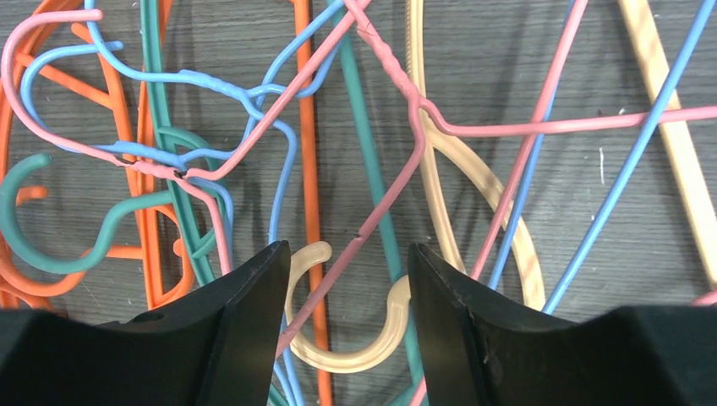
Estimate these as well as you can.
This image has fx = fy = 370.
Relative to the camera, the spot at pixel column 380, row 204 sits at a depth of 167 mm.
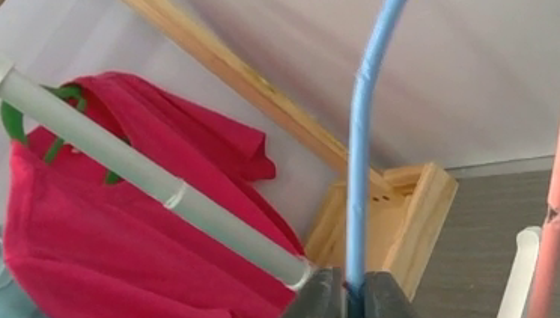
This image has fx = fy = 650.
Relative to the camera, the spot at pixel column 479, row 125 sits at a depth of 770 mm.
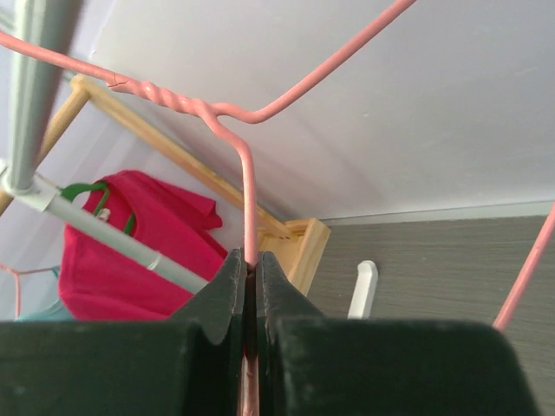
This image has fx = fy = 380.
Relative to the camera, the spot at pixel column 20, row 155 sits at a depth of 262 mm.
